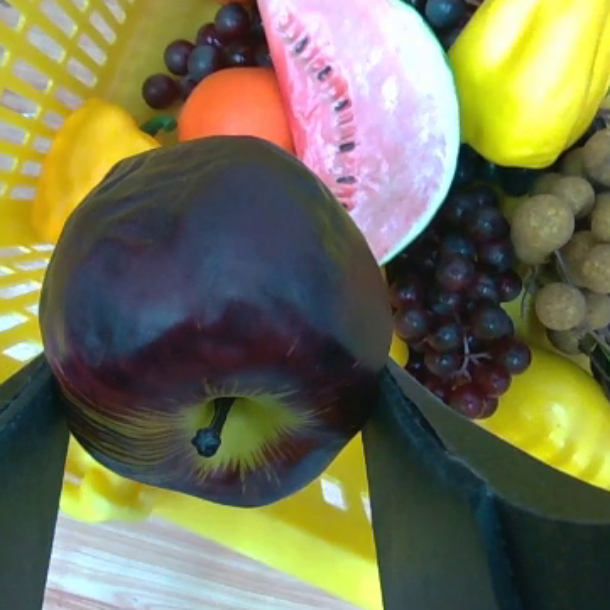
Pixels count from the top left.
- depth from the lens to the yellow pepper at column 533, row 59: 29.5 cm
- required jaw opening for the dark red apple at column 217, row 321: 6.6 cm
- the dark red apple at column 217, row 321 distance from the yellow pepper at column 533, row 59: 25.6 cm
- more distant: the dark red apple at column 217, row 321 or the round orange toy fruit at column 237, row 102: The round orange toy fruit
